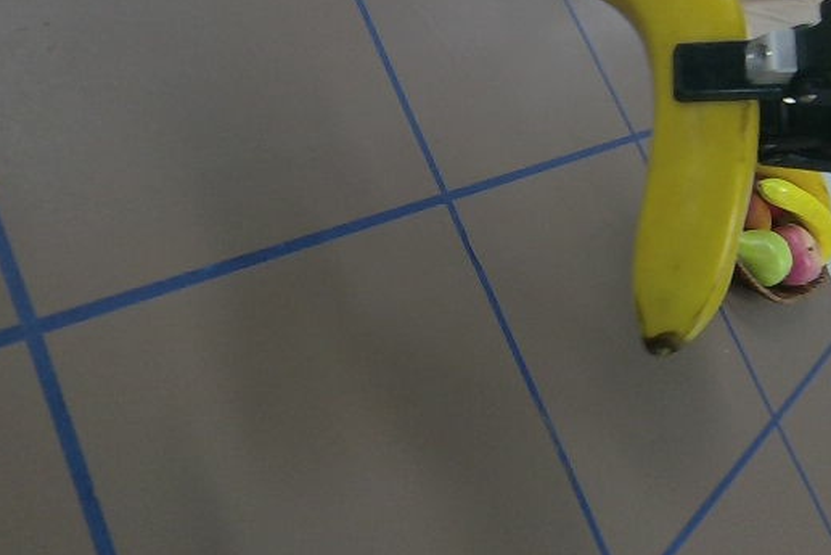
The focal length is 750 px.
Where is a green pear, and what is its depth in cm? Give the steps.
Location: (765, 256)
Opposite edges: (765, 230), (765, 285)
Size in pixels = 285 - 230 = 55 px
True size ~ 7.1 cm
Distance = focal length * true size / size in pixels = 750 * 7.1 / 55 = 96.8 cm
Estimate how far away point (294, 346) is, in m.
0.546
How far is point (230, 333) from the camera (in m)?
0.518
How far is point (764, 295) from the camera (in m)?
0.994
